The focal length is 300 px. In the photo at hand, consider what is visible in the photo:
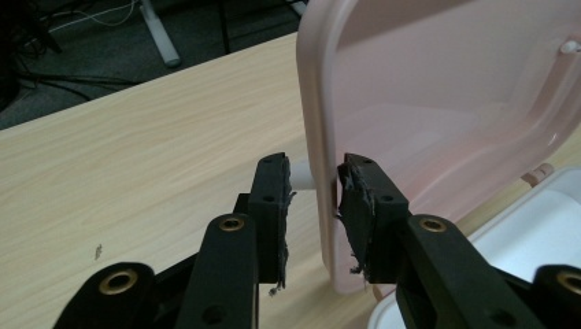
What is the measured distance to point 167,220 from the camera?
31.9 centimetres

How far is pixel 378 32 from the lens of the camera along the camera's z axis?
0.392 ft

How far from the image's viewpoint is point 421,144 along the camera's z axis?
0.612ft

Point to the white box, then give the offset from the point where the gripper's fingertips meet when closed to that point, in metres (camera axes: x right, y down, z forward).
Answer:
(521, 226), offset (0.162, 0.040, 0.107)

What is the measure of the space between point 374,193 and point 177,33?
5.476 feet

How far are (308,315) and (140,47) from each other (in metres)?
1.542

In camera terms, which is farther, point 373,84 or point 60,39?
point 60,39

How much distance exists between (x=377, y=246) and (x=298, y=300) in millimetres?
234

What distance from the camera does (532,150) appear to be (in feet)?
0.762

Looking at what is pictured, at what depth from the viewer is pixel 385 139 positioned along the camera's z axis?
0.168 m

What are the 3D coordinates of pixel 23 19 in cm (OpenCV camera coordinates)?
(-96.5, -52.4, 107.5)

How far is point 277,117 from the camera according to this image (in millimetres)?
401

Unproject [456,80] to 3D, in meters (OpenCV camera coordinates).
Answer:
(0.100, -0.050, 0.175)

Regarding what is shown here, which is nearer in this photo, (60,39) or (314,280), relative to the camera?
(314,280)

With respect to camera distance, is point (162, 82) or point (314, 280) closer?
point (314, 280)

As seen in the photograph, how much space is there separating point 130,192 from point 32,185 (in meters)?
0.112

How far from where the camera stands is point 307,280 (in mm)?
291

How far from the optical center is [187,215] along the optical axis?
0.322 m
